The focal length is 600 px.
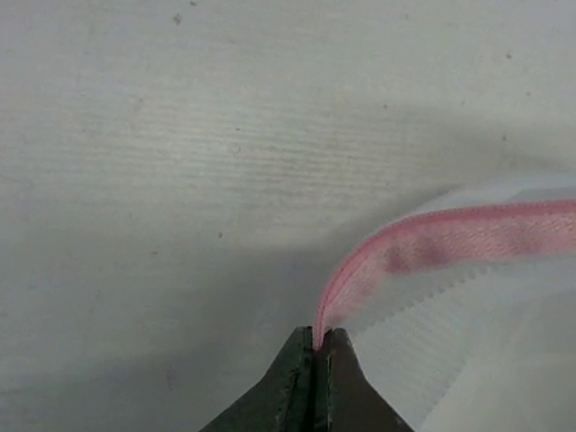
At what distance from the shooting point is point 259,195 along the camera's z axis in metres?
0.181

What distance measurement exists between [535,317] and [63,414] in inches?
6.52

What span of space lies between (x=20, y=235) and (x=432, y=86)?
0.134 metres

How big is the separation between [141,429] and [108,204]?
6.3 cm

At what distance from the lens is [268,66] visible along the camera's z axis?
18.3cm

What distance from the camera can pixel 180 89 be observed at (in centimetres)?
17.5

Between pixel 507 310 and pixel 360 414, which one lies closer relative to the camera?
pixel 360 414

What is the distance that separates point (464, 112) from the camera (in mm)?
206

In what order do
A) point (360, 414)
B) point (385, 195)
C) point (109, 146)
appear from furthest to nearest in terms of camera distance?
point (385, 195) > point (109, 146) > point (360, 414)

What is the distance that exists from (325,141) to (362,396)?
0.105 metres

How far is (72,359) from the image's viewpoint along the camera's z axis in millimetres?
164

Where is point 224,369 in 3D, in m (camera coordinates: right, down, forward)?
(-0.018, 0.045, 0.177)

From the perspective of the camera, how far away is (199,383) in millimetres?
174

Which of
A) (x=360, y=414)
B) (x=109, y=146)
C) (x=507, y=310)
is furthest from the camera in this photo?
(x=507, y=310)

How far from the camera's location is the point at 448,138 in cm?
20.4

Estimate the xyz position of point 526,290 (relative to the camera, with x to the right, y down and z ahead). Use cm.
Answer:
(9.2, 2.9, 22.0)

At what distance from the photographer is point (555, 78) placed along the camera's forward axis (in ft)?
0.722

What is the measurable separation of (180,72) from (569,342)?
0.176 metres

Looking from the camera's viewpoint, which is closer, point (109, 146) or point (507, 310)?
point (109, 146)

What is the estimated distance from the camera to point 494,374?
21.2cm

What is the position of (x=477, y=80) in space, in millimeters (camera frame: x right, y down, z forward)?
(67, -48, 208)

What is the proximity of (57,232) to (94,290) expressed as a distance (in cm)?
1.8

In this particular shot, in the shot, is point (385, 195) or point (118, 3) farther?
point (385, 195)
